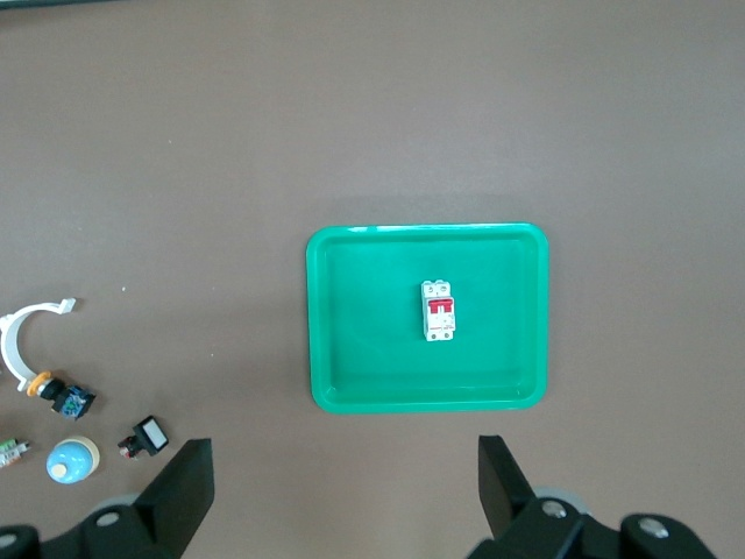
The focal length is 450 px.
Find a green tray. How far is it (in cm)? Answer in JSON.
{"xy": [374, 361], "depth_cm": 65.9}
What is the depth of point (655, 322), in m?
0.651
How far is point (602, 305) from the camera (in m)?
0.649
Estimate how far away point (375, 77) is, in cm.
61.9
